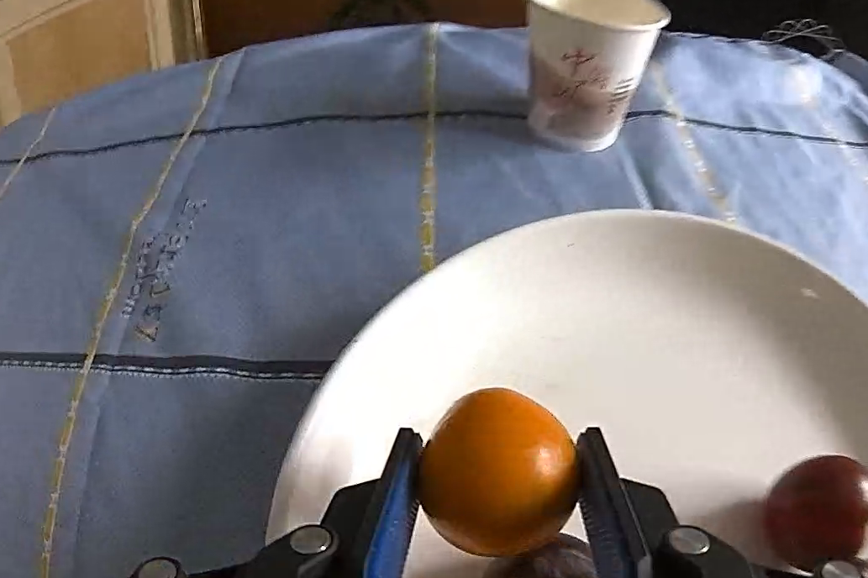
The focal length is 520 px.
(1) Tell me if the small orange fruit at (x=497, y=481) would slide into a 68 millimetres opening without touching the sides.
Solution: Yes
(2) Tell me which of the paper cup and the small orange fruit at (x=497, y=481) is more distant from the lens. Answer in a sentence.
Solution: My answer is the paper cup.
